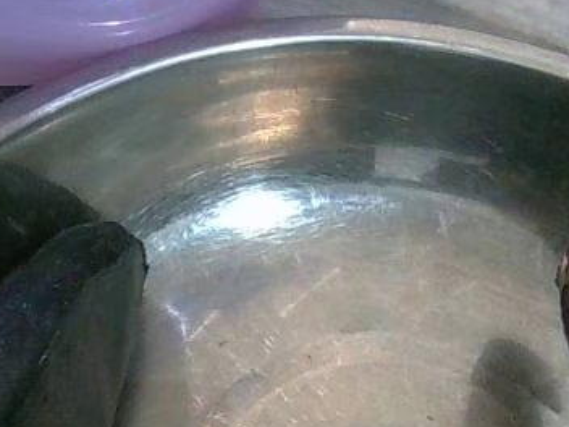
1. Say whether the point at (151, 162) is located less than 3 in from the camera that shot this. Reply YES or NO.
NO.
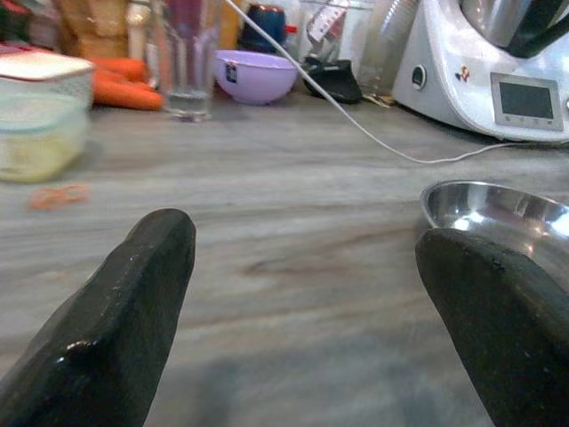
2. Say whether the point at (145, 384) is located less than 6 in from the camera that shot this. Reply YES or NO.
YES.
